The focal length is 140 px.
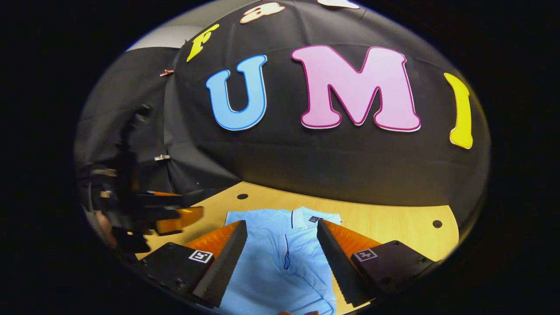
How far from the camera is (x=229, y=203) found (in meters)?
0.564

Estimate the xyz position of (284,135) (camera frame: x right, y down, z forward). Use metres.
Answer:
(0.016, -0.100, 0.475)

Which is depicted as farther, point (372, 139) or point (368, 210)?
point (368, 210)

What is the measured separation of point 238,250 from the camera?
0.332 feet

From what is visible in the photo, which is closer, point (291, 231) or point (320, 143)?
point (291, 231)

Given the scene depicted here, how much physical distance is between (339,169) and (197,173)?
2.482 feet

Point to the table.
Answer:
(393, 223)

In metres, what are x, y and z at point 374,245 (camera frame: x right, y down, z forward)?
(0.076, 0.076, 0.073)

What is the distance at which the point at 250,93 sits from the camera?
438mm

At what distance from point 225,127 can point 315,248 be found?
60.0 centimetres

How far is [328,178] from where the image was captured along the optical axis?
48.2 centimetres

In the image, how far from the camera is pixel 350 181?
441mm

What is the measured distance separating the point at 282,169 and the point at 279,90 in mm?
340

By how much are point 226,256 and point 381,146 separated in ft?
1.440

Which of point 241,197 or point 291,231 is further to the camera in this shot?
point 241,197

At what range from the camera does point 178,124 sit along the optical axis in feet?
2.195

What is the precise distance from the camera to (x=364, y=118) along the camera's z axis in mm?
319

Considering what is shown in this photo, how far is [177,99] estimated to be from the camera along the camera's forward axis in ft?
2.009
